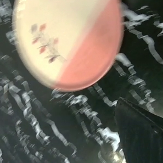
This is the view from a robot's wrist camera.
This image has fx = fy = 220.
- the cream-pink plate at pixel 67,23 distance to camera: 345mm
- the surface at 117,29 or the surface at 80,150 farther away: the surface at 80,150
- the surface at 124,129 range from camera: 135mm
